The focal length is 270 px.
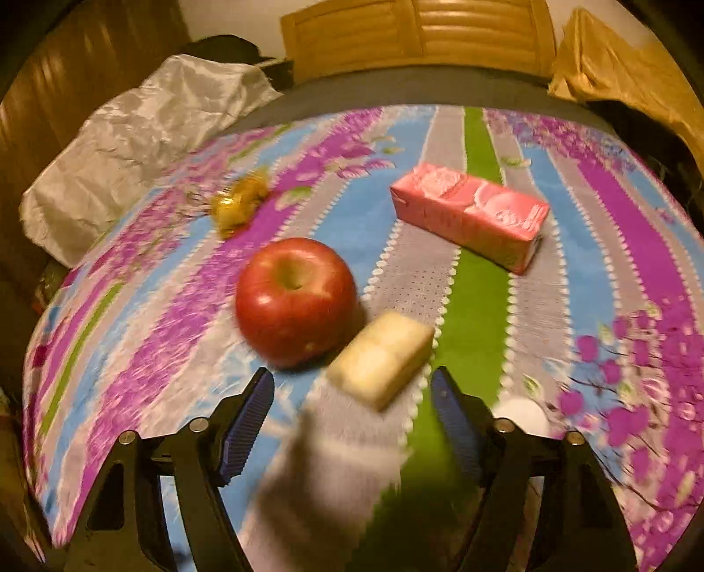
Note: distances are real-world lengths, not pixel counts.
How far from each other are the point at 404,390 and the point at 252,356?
105 millimetres

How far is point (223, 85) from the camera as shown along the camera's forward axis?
947 mm

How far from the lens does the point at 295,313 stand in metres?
0.136

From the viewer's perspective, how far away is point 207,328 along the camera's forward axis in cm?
20.4

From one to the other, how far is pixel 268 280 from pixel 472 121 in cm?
48.5

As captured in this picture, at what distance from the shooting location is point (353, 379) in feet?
0.426

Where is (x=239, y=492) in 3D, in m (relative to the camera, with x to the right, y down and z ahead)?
(-0.065, 0.112, 0.117)

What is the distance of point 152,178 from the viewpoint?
0.931 meters

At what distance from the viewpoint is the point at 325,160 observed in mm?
362

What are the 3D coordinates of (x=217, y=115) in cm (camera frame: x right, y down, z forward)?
(-68.7, -94.0, 102.1)

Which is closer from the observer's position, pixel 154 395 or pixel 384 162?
pixel 154 395

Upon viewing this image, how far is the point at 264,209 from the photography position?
0.305 metres

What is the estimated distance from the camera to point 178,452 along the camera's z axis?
5.7 cm

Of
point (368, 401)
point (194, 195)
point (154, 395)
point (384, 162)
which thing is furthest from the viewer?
point (194, 195)

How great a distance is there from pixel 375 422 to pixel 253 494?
8.4cm

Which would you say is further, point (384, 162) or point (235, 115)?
point (235, 115)

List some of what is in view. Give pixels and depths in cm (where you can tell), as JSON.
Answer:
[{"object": "cream block", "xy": [382, 357], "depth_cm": 13.2}, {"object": "gold wrapper", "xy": [240, 202], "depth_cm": 28.2}, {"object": "pink drink carton", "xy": [470, 216], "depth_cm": 17.8}, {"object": "red apple", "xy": [297, 301], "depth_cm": 13.7}, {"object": "wooden headboard", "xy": [418, 34]}]

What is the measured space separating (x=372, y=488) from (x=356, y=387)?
5.5 cm
